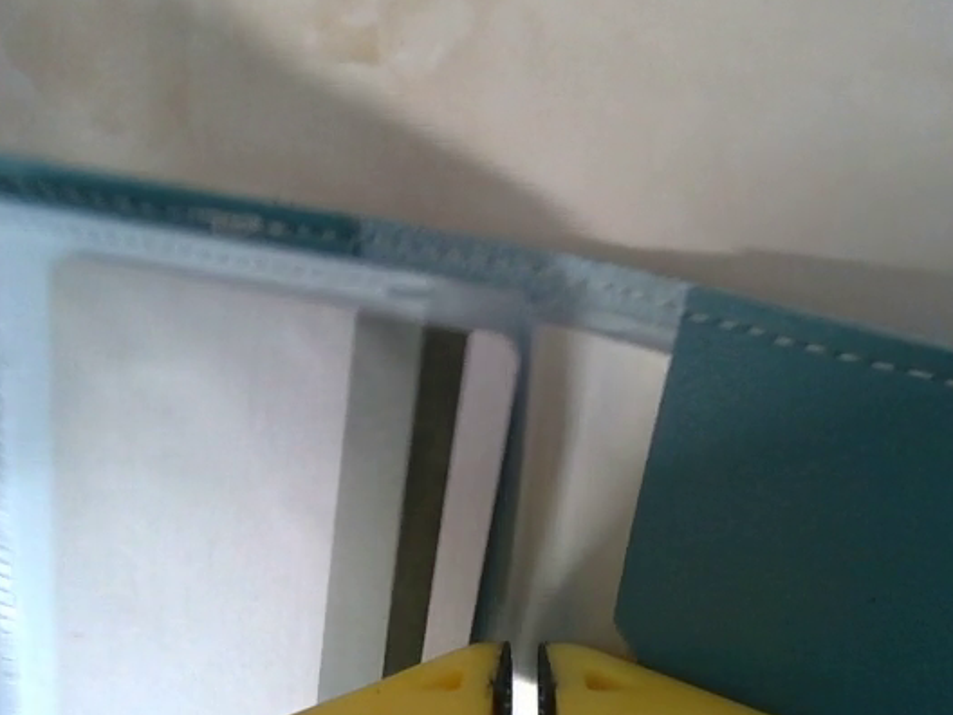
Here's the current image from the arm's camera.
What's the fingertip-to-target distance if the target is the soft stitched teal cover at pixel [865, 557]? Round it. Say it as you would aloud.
five centimetres
